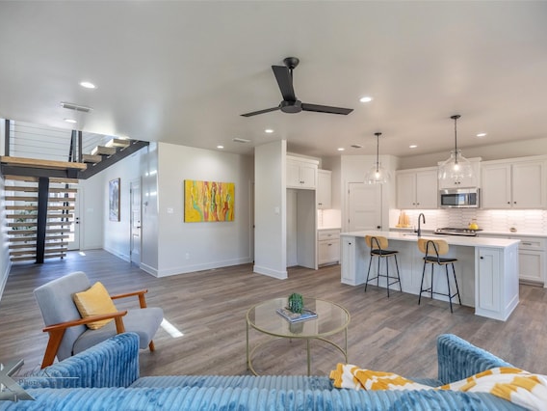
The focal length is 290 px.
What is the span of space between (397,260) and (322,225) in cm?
276

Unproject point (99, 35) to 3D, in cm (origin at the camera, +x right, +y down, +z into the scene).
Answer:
(-134, -132, 233)

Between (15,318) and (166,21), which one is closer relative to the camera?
(166,21)

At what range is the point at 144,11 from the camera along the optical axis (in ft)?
6.72

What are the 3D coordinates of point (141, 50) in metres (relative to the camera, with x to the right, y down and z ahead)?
(-1.12, -1.31, 2.54)

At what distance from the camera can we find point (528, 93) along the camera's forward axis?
3212 mm

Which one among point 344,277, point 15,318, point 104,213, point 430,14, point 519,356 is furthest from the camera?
point 104,213

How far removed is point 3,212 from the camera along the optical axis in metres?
5.54

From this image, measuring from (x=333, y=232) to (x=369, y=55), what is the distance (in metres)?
4.74

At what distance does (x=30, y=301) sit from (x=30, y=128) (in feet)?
18.5

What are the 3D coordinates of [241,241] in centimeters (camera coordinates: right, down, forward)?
(-77, 87, 712)

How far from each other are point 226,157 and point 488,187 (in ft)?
18.1

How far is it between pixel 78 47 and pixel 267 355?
10.2 ft

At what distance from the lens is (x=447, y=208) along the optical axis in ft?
20.6

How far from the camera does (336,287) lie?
4894 mm

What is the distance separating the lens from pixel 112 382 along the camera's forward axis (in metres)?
1.49

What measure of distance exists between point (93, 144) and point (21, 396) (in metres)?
9.89

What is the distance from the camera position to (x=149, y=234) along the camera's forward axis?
6.26 metres

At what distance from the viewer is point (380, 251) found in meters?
4.48

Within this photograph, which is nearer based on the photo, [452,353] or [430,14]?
[452,353]

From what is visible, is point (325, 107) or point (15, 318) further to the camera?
point (15, 318)

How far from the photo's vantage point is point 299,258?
6.89 m

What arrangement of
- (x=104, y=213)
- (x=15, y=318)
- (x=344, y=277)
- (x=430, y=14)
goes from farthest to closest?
(x=104, y=213), (x=344, y=277), (x=15, y=318), (x=430, y=14)
